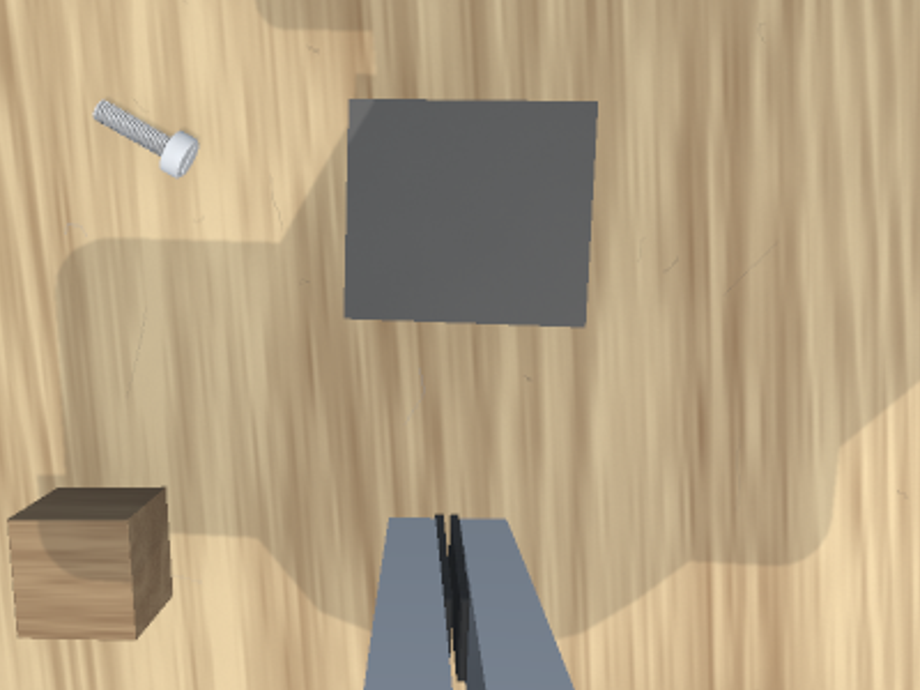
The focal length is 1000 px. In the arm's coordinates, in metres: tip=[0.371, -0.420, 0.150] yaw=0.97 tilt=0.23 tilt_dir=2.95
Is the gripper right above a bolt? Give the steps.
Bolt: at (150, 139)
Spot straight below the gripper: (461, 412)
Error right in the image ≈ -0.080 m
Error up in the image ≈ 0.070 m
Image right, in the arm's axes = (cos(yaw), sin(yaw)) = (cos(0.97), sin(0.97)) = (0.565, 0.825)
Image up, in the arm's axes = (-sin(yaw), cos(yaw)) = (-0.825, 0.565)
Move = error right × image right + error up × image up = -0.080 × (0.565, 0.825) + 0.070 × (-0.825, 0.565) = (-0.103, -0.026) m
Goal = tip + move = (0.371, -0.420) + (-0.103, -0.026) = (0.268, -0.446) m
Length of the move = √((-0.103)² + (-0.026)²) = 0.106 m
Lined up (within 0.02 m)? 0.106 ≥ 0.02, so no
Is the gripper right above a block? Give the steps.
Block: at (470, 210)
Spot straight below the gripper: (461, 412)
Error right in the image ≈ 0.002 m
Error up in the image ≈ 0.052 m
Image right, in the arm's axes = (cos(yaw), sin(yaw)) = (cos(0.97), sin(0.97)) = (0.565, 0.825)
Image up, in the arm's axes = (-sin(yaw), cos(yaw)) = (-0.825, 0.565)
Move = error right × image right + error up × image up = 0.002 × (0.565, 0.825) + 0.052 × (-0.825, 0.565) = (-0.042, 0.031) m
Goal = tip + move = (0.371, -0.420) + (-0.042, 0.031) = (0.329, -0.389) m
Length of the move = √((-0.042)² + 0.031²) = 0.052 m
Lined up (within 0.02 m)? 0.052 ≥ 0.02, so no
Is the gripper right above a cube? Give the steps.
Cube: at (90, 562)
Spot straight below the gripper: (461, 412)
Error right in the image ≈ -0.089 m
Error up in the image ≈ -0.034 m
Image right, in the arm's axes = (cos(yaw), sin(yaw)) = (cos(0.97), sin(0.97)) = (0.565, 0.825)
Image up, in the arm's axes = (-sin(yaw), cos(yaw)) = (-0.825, 0.565)
Move = error right × image right + error up × image up = -0.089 × (0.565, 0.825) + (-0.034) × (-0.825, 0.565) = (-0.022, -0.093) m
Goal = tip + move = (0.371, -0.420) + (-0.022, -0.093) = (0.349, -0.513) m
Length of the move = √((-0.022)² + (-0.093)²) = 0.096 m
Lined up (within 0.02 m)? 0.096 ≥ 0.02, so no
